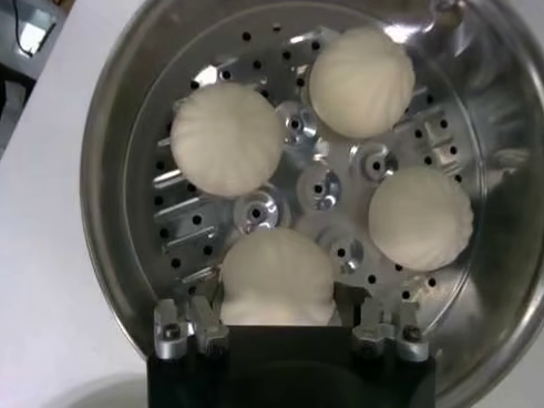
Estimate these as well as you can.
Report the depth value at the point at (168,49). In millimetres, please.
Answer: Looks like 235 millimetres.
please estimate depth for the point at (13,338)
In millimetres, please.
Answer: That's 366 millimetres.
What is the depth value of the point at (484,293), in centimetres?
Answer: Depth: 24.1 centimetres.
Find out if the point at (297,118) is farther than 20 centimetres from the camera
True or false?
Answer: true
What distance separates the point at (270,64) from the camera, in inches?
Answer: It's about 10.7 inches away.
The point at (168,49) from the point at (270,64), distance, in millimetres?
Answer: It comes to 76 millimetres.
